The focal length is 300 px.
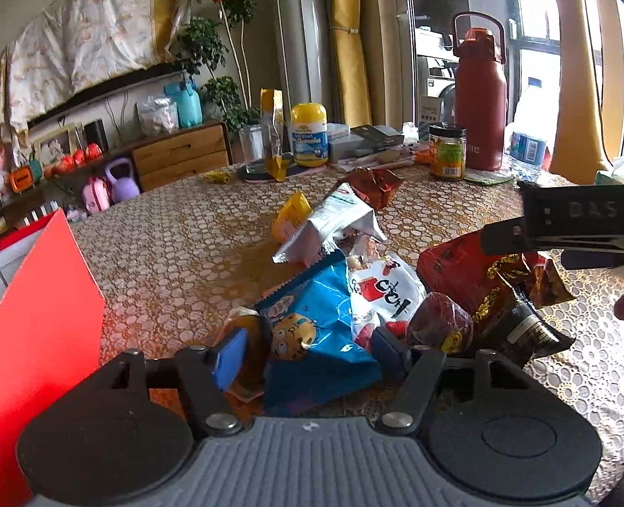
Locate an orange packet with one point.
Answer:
(246, 324)

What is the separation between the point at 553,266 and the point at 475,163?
0.361 metres

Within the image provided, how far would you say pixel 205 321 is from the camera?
22.1cm

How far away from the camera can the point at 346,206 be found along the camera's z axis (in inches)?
10.07

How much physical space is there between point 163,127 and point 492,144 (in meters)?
1.489

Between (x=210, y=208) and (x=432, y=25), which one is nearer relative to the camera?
(x=210, y=208)

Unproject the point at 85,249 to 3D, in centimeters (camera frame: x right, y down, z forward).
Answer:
(-33.5, -0.8, 35.2)

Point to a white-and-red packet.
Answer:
(387,294)

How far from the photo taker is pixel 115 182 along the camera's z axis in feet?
4.313

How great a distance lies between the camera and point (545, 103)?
0.345m

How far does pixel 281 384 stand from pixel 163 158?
5.031 feet

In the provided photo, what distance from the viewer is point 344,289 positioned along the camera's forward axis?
0.537 ft

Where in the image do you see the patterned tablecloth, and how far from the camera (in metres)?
(161, 250), 0.323 metres

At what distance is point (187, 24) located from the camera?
1.164 m

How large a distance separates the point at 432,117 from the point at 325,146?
0.764 feet

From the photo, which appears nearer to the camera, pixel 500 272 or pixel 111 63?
pixel 500 272

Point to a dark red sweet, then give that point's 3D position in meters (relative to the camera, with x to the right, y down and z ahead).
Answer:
(441,322), at (0.068, 0.036, 0.144)

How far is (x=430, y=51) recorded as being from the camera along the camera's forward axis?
1355 millimetres

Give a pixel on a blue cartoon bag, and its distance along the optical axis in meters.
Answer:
(313,334), 0.135 meters

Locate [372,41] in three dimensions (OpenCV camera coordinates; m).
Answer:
(0.319, -1.127, 1.273)

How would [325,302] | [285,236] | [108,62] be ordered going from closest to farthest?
[325,302], [285,236], [108,62]

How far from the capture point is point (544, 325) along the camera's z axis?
0.129 meters

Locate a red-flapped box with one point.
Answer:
[45, 314]
